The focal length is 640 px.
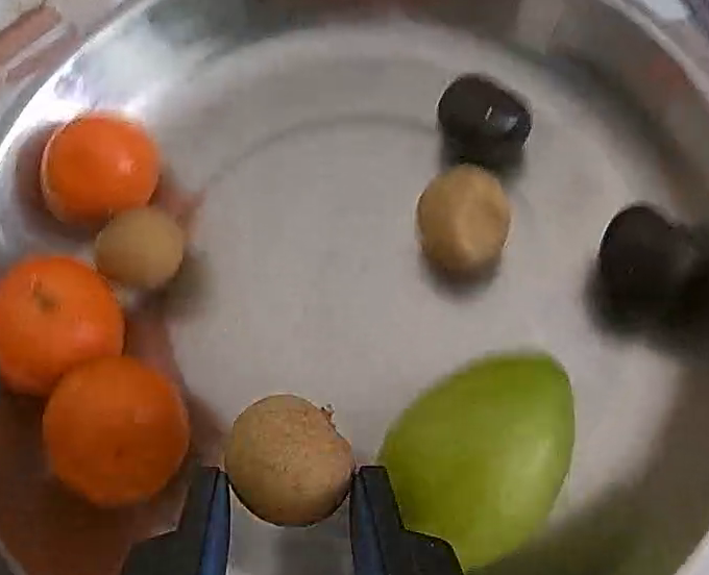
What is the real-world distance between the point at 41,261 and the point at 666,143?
0.584 feet

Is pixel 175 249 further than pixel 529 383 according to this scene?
Yes

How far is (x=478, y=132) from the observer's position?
0.17m

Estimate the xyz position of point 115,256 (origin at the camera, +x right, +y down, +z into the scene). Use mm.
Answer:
(-65, -9, 167)

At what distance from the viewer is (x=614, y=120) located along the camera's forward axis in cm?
17.9

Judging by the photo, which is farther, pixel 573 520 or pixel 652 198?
pixel 652 198

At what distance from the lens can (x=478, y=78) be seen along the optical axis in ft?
0.59

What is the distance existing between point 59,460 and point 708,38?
0.25m

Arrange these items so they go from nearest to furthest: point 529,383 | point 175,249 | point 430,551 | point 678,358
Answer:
point 430,551 → point 529,383 → point 678,358 → point 175,249

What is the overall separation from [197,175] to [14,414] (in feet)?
0.31

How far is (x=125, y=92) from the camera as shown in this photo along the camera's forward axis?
0.20 metres

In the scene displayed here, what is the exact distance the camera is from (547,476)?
0.12m

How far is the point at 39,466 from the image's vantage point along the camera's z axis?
15.3cm

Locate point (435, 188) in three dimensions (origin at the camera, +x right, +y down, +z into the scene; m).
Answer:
(0.021, -0.026, 0.164)

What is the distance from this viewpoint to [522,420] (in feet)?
0.41

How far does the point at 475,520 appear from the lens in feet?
0.39

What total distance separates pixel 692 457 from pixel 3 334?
17.4 centimetres

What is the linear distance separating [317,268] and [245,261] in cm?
2.2

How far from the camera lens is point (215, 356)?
175mm

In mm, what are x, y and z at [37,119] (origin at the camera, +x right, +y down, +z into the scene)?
(-102, -56, 185)

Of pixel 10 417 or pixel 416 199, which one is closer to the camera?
pixel 10 417

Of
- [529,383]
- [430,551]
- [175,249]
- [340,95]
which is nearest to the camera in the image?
[430,551]

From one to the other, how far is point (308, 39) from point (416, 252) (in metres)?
0.09
